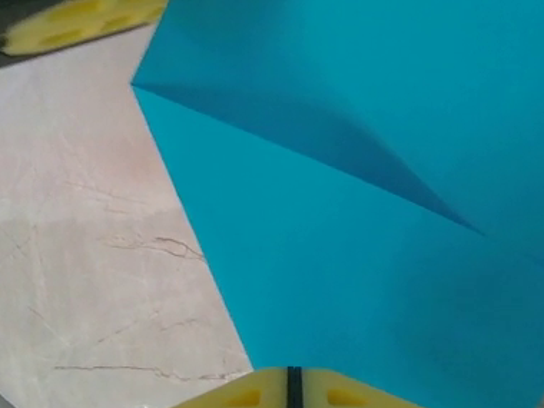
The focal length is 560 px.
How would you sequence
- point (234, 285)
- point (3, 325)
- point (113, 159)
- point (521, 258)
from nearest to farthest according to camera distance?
point (521, 258), point (234, 285), point (113, 159), point (3, 325)

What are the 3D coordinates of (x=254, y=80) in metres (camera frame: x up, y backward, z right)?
(0.026, -0.119, -0.004)

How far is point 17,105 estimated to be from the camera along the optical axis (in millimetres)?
203

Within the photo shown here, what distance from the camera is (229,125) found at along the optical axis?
117 mm

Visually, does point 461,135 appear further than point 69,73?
No

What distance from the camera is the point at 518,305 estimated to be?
0.104m

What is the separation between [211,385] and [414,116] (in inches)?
3.71

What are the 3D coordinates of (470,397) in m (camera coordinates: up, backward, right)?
(-0.038, -0.110, 0.039)

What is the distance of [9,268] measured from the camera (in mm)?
218

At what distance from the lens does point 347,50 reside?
117 millimetres

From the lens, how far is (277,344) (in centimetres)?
12.5

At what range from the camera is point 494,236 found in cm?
10.6

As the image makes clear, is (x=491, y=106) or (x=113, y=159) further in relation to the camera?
(x=113, y=159)

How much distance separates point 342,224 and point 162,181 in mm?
65

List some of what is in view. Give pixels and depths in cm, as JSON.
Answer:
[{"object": "teal paper plane", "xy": [437, 55], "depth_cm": 10.8}]

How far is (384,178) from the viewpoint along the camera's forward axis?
0.377 ft

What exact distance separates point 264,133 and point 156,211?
5.9 cm

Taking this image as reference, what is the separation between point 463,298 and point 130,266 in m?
0.104
